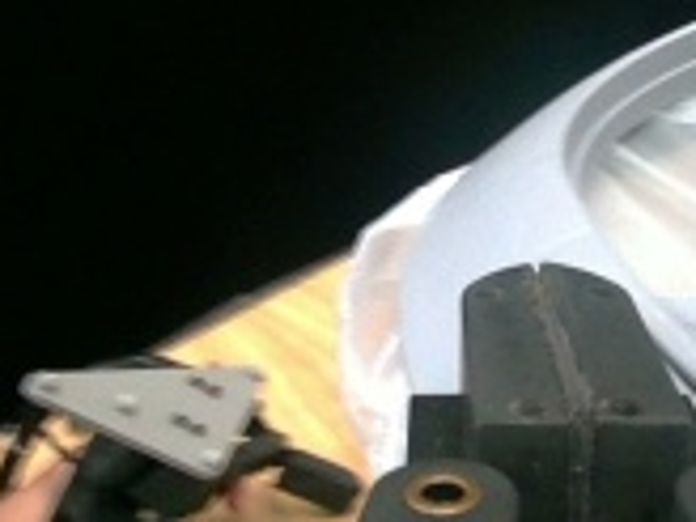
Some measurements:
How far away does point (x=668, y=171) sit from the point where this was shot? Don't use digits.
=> nineteen centimetres
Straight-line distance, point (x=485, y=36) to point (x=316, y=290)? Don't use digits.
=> eighty-four centimetres
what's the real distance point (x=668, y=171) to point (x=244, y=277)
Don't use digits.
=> one hundred twenty-three centimetres
